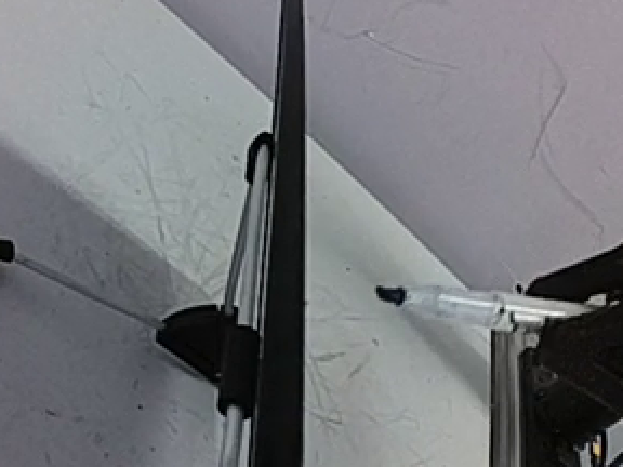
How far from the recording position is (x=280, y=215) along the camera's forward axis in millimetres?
118

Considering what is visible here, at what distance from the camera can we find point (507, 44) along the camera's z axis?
687 mm

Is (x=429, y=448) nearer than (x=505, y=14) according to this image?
Yes

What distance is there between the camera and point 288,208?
119 millimetres

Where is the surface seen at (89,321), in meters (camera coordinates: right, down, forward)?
(-0.110, 0.043, 0.352)

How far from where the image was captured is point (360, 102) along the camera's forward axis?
0.737 metres

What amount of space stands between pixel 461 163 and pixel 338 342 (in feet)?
1.008

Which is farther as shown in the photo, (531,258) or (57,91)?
(531,258)

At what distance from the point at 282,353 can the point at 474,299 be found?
10.0cm

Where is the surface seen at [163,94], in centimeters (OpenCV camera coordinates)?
(-11.8, -11.2, 57.4)

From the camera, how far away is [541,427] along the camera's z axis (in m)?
0.597

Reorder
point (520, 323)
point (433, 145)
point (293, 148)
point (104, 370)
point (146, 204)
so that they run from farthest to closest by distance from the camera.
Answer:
1. point (433, 145)
2. point (146, 204)
3. point (104, 370)
4. point (520, 323)
5. point (293, 148)

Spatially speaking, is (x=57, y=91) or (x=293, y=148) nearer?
(x=293, y=148)

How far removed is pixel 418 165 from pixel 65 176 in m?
0.419

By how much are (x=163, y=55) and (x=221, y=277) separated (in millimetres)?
259

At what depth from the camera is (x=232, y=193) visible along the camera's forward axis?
542mm

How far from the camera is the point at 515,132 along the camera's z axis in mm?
715

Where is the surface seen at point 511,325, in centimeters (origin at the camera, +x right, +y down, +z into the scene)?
(5.3, 2.4, 18.9)

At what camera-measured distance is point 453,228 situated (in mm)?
761

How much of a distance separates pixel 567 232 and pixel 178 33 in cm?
44.1

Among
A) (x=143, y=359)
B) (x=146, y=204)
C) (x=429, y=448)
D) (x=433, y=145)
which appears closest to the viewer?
(x=143, y=359)

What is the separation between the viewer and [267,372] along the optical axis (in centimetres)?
9.5

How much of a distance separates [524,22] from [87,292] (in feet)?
1.662
